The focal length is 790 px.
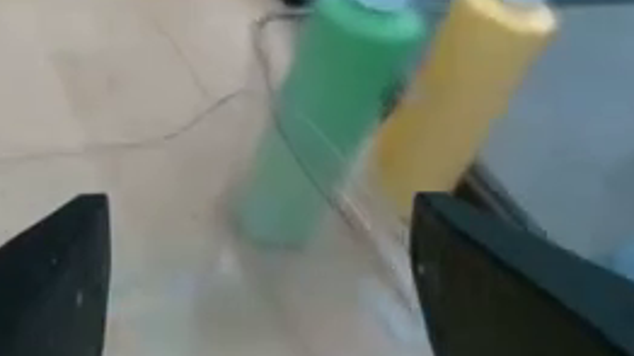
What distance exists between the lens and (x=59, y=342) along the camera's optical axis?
0.078 meters

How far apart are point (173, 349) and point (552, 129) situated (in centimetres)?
215.9

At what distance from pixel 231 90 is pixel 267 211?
0.129 metres

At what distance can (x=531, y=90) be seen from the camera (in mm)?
2516

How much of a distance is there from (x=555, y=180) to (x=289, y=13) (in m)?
1.702

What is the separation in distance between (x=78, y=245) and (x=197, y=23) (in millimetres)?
486

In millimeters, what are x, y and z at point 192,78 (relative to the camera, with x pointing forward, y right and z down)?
(503, -82, -65)

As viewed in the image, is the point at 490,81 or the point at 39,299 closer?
the point at 39,299

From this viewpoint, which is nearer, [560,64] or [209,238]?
[209,238]

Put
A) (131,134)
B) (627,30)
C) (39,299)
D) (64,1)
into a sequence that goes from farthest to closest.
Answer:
(627,30), (64,1), (131,134), (39,299)

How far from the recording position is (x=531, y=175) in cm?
215.5

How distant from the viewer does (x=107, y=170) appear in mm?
417

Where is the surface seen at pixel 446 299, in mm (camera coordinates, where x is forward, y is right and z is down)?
(101, 15, 14)

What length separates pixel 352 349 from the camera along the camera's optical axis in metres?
0.397

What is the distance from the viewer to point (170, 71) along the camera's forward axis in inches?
19.71

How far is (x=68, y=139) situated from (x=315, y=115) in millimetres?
149

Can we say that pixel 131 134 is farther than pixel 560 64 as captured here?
No

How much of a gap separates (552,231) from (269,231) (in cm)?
169.9

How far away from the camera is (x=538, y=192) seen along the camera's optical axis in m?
2.111

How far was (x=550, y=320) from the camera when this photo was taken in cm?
7.9

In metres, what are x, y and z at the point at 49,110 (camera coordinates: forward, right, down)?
(0.434, -0.155, -0.038)

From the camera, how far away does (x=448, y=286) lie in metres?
0.100

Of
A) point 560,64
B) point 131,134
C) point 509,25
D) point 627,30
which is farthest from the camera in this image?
point 627,30
